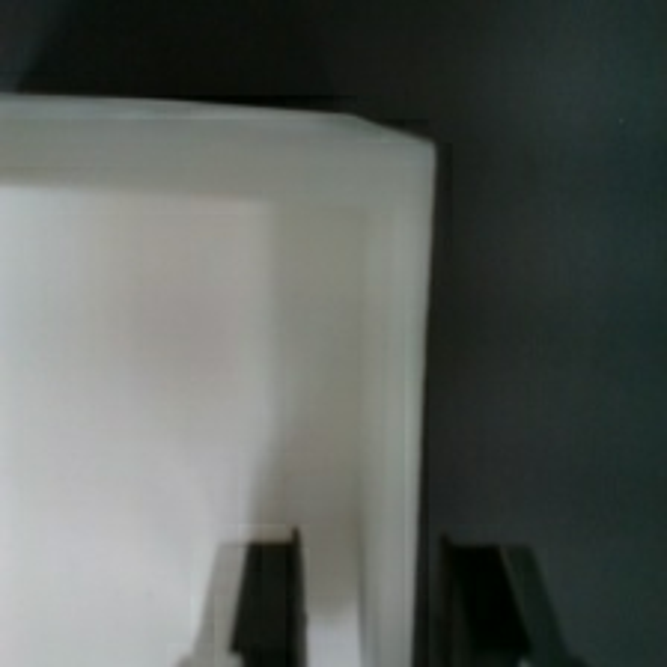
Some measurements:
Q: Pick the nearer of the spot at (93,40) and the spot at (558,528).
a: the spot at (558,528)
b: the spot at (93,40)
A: b
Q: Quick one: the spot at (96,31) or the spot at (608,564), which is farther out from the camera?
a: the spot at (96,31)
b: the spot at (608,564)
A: b
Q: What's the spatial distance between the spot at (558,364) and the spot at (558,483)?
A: 30 millimeters
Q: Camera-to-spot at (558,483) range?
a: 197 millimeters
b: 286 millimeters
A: a
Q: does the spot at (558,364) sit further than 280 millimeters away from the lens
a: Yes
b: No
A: b
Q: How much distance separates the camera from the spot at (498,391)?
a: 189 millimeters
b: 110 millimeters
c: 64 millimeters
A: a
